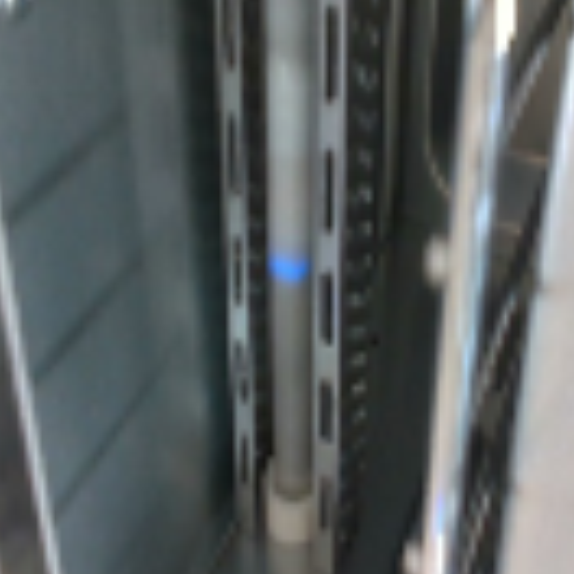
**Question:** camera distance: the pale rod at (296,238) less than the surface at (88,518)? Write 1 for yes and 0 for no.
**Answer:** 0

**Question:** Which of these two is further from the camera: the surface at (551,564), the surface at (231,218)?
**Answer:** the surface at (231,218)

**Question:** Can you tell if the surface at (322,348) is closer to the camera than the surface at (61,251)? Write 1 for yes and 0 for no.
**Answer:** 0

**Question:** How far off is the surface at (192,440) from whoever took this picture? Round it. Write numbers in words.
**Answer:** twenty-one centimetres

**Question:** Estimate depth: the surface at (551,283). Round it. Write numbers in words.
**Answer:** nine centimetres

